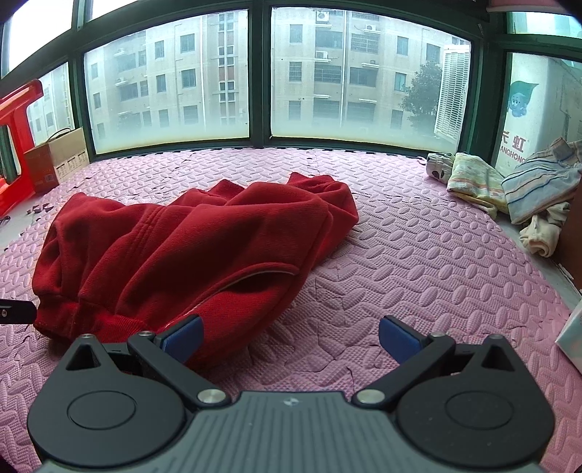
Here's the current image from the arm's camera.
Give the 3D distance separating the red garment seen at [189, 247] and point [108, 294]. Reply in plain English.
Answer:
About 7.8 cm.
